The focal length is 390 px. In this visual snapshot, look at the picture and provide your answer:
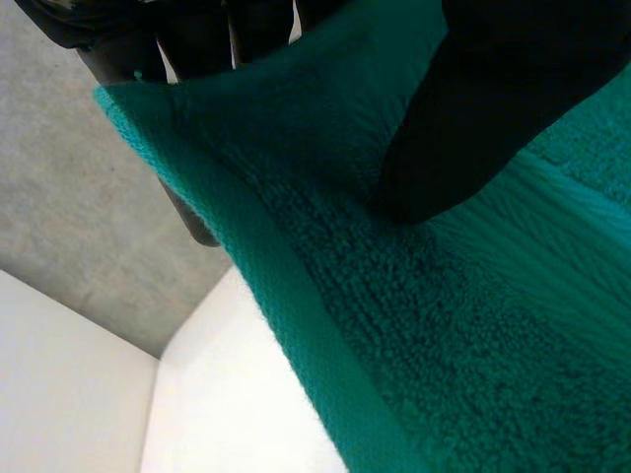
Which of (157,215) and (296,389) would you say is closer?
(296,389)

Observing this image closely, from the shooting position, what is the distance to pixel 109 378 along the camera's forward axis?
48.9 cm

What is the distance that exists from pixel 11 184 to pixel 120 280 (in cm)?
18.7

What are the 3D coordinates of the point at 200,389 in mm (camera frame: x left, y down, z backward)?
(123, 160, -409)

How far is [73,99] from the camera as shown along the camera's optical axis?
502mm

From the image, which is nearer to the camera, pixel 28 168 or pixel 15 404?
pixel 15 404

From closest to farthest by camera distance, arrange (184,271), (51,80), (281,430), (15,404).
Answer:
(281,430) < (15,404) < (51,80) < (184,271)

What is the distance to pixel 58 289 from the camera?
55.3cm

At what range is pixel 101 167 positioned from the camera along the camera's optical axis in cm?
53.0

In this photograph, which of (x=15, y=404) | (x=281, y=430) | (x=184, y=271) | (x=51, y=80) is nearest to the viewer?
(x=281, y=430)

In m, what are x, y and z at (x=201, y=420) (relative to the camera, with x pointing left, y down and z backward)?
(0.109, 0.171, -0.364)

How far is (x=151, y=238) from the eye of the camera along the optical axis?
1.880ft

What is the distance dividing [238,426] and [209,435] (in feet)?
0.141

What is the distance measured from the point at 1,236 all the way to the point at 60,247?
7.0 centimetres

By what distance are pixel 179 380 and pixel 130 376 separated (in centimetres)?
9.7

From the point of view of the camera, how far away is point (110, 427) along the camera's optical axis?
1.392ft

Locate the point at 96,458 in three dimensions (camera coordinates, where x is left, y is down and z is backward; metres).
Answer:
(0.218, 0.217, -0.379)

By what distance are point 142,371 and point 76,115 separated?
1.185ft

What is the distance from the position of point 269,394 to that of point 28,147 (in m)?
0.461

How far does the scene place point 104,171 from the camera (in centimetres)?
53.3

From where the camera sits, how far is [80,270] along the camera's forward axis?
556 millimetres

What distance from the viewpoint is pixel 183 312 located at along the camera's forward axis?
613mm

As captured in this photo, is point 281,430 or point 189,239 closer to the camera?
point 281,430
